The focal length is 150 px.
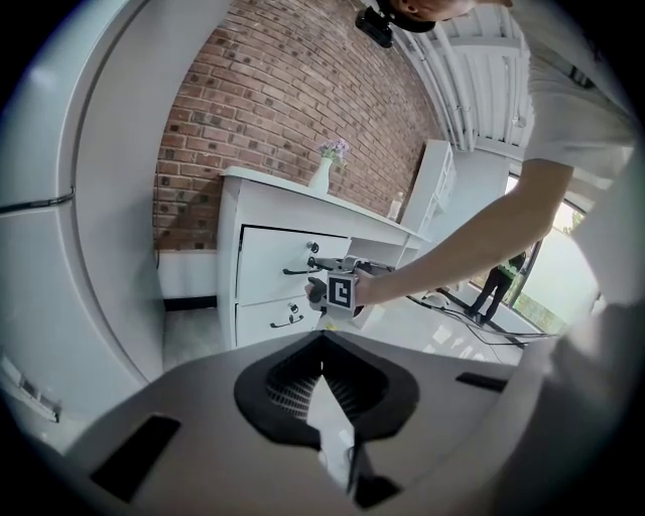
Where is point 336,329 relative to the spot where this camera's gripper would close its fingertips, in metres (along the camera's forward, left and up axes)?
(0.840, -0.085, -0.420)

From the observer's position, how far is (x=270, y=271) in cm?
31.8

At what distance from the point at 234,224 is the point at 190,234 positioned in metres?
0.587

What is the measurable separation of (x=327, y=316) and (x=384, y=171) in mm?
1316

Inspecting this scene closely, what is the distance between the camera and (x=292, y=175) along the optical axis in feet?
2.560

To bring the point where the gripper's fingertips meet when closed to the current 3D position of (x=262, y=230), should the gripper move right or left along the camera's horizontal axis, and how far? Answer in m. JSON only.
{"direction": "left", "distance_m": 0.119}

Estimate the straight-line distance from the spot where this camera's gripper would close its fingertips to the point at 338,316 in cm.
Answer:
16.5

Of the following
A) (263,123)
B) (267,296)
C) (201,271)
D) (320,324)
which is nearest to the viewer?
(267,296)

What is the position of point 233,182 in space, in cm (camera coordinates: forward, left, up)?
(29.4, 20.0, 16.9)

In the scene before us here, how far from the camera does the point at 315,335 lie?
0.101 m

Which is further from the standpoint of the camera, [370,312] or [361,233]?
[370,312]

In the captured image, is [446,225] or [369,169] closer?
[369,169]

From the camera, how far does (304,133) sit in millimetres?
694

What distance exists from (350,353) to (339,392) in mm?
36

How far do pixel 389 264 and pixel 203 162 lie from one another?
42.70 inches

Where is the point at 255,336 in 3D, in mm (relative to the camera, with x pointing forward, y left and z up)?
(391, 192, -227)

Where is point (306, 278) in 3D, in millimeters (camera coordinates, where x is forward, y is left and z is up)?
(398, 40, -55)

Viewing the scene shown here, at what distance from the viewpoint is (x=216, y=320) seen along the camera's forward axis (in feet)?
2.309

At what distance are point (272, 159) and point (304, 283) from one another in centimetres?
66.3

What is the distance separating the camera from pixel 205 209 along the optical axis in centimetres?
59.2

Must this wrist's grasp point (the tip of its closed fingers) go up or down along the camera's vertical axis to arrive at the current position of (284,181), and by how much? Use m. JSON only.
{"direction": "up", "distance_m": 0.166}

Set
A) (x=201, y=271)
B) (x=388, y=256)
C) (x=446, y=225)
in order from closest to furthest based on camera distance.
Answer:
1. (x=201, y=271)
2. (x=388, y=256)
3. (x=446, y=225)

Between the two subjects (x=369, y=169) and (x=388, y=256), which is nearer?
(x=388, y=256)

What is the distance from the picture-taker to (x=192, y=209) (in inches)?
21.91

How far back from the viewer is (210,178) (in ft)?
1.798

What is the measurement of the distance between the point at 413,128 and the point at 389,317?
6.374ft

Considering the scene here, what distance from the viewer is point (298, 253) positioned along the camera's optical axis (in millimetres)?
343
